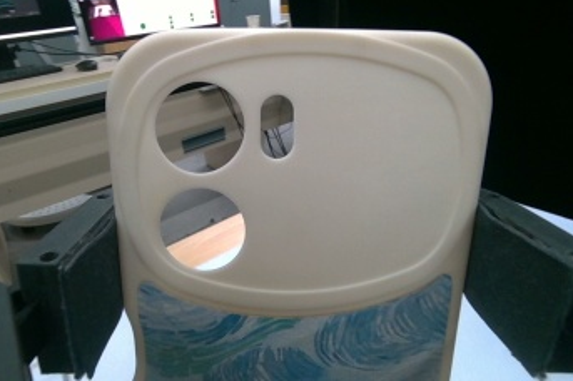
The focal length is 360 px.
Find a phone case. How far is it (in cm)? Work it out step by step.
Position in the image: (334, 181)
Opposite edges: (116, 204), (475, 204)
Span in pixels = 475 - 116 = 359 px
Real span ≈ 8.0 cm
Depth = focal length · real span / span in pixels = 360 · 8.0 / 359 = 8.0 cm
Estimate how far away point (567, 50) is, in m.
0.83
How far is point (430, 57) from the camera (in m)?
0.07
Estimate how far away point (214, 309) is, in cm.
8.2
